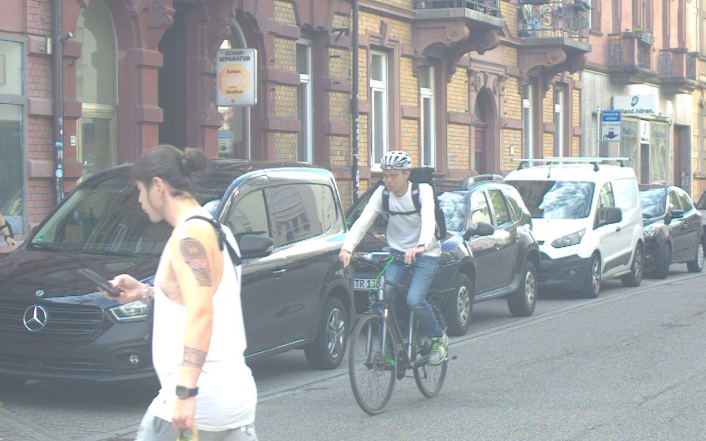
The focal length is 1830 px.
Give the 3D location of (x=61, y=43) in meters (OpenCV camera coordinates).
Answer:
(-3.28, -1.98, 20.57)

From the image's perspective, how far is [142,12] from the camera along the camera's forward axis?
22.4m

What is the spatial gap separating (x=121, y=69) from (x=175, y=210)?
1713 cm

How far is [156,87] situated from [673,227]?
10263 millimetres

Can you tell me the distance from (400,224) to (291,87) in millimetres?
13298

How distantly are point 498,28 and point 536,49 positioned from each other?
472 centimetres

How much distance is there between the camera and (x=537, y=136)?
126 feet

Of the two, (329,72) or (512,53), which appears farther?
(512,53)

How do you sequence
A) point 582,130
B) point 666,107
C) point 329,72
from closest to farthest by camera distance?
point 329,72 < point 582,130 < point 666,107

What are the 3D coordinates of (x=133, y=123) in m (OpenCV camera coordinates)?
(-2.71, -1.19, 22.60)

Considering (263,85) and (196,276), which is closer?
(196,276)

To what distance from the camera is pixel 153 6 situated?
22413mm

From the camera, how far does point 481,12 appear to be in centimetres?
3173

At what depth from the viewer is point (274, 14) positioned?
2568 centimetres

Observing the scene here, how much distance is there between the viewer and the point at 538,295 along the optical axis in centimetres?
2153

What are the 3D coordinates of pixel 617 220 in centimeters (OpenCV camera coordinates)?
(365, 0, 2540)

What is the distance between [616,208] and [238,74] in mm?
5606

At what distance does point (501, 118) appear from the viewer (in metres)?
37.0

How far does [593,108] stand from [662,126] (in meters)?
7.03

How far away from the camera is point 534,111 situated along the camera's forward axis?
3831 centimetres

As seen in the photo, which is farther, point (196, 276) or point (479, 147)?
point (479, 147)

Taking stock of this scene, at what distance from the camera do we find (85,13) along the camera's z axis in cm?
2091

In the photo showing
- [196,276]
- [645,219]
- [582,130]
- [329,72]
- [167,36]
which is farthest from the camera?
[582,130]
